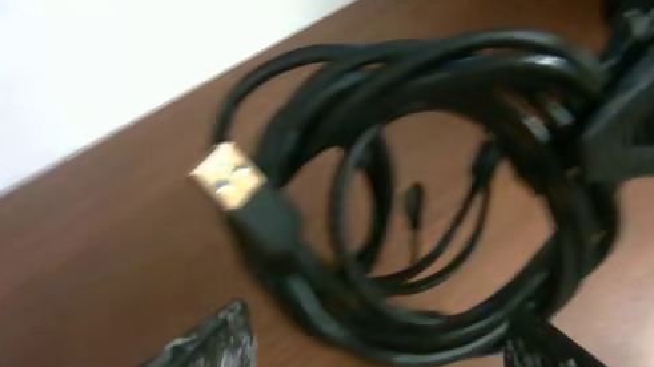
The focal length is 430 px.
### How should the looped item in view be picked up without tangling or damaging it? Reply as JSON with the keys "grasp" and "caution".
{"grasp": "close gently around several loops of the cable bundle together", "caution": "avoid squeezing or pulling on the connector end"}

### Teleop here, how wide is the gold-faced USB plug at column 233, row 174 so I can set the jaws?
around 13 millimetres

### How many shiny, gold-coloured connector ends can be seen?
Just one

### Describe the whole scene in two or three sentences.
A coiled black cable with a shiny USB plug is in view over a brown surface. Dark gripper parts show at the right and bottom edges, and a plain white area fills the upper left corner. The picture is somewhat blurry.

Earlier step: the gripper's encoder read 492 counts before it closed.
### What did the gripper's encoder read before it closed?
492 counts

